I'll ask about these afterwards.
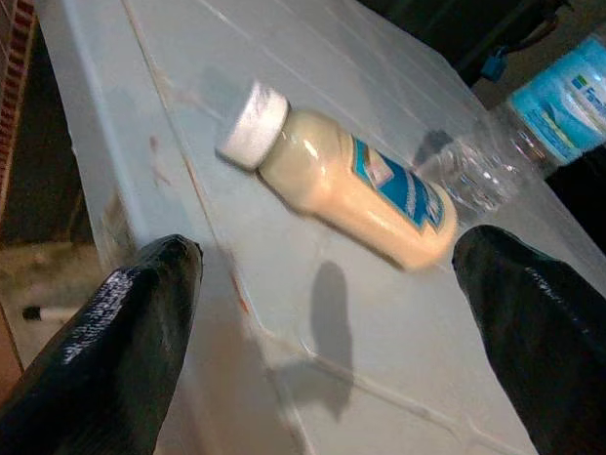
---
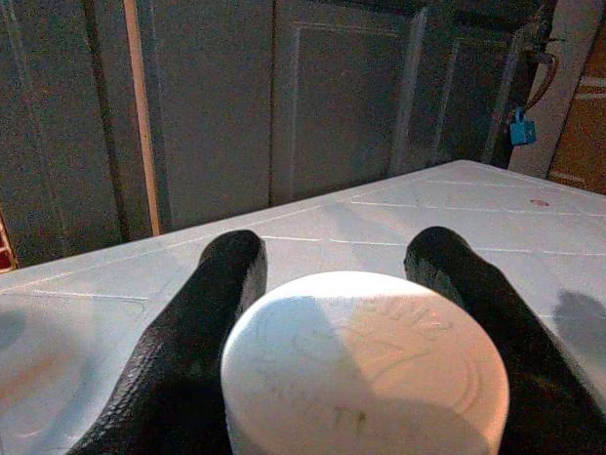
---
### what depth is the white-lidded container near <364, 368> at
It's about 0.056 m away.

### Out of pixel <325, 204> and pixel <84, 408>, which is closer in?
That would be pixel <84, 408>.

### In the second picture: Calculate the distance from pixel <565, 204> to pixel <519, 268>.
About 0.249 m apart.

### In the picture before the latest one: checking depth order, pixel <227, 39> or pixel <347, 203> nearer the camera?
I'd say pixel <347, 203>.

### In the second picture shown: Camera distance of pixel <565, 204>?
It's about 0.546 m away.

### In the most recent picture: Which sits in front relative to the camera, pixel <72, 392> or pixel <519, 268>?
The closer one is pixel <72, 392>.

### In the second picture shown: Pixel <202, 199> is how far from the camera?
Looks like 0.408 m.

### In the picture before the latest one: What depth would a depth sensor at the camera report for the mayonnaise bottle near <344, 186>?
Depth: 0.186 m.

